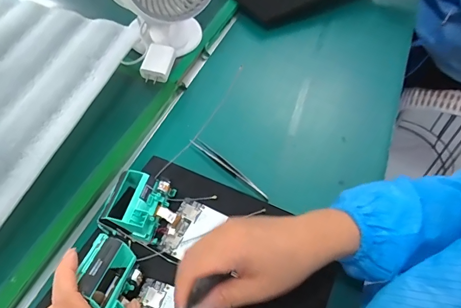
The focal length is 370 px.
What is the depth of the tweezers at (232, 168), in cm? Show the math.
Edges: (192, 140), (268, 198)
Actual size across the line of sight ≈ 11.8 cm
Size in pixels = √((268 − 192)² + (198 − 140)²) = 96 px
Depth = focal length × actual size ÷ size in pixels = 370 × 11.8 ÷ 96 = 45.5 cm
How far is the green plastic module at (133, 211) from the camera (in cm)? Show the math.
Edges: (150, 175), (126, 236)
Actual size across the line of sight ≈ 6.8 cm
Size in pixels = √((150 − 126)² + (236 − 175)²) = 66 px
Depth = focal length × actual size ÷ size in pixels = 370 × 6.8 ÷ 66 = 38.1 cm
